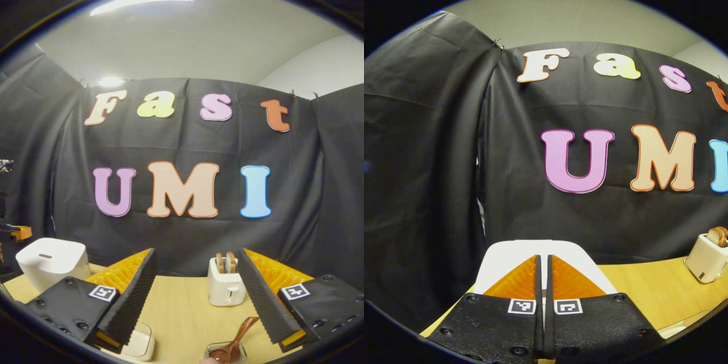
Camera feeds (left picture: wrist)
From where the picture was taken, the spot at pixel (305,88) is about 100.0 centimeters away.
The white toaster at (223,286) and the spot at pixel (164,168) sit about 66.5 centimeters from each other.
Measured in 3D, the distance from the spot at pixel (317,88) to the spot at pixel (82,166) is 205.6 centimeters.
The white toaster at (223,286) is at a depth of 40.0 centimeters.
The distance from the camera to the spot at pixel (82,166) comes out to 84.8 centimeters.
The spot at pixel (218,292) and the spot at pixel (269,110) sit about 119.0 centimeters from each other.
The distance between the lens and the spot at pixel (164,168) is 83.4 centimeters.
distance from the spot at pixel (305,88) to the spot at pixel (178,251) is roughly 194.2 centimeters
